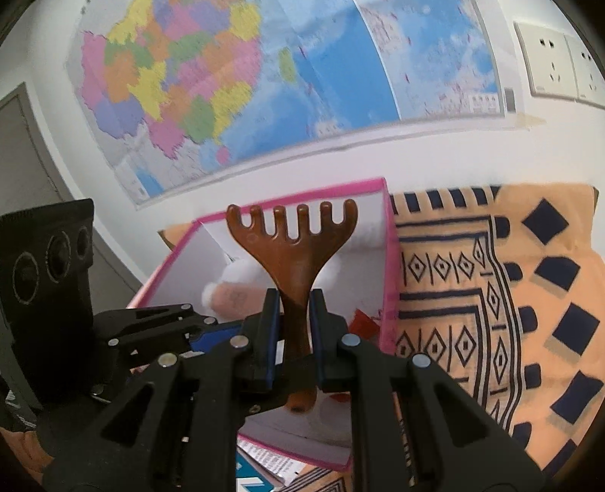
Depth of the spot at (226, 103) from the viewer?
Its depth is about 0.279m.
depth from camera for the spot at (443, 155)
I'd estimate 0.226m.
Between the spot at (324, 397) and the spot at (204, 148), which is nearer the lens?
The spot at (324, 397) is nearer the lens.
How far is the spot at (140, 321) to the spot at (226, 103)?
roughly 0.300m
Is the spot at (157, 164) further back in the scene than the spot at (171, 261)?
yes
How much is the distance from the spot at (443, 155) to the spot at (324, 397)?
Roughly 0.293m.
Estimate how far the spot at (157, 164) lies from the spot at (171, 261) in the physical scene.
Close to 0.283m.
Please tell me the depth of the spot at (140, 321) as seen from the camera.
0.116m or so.
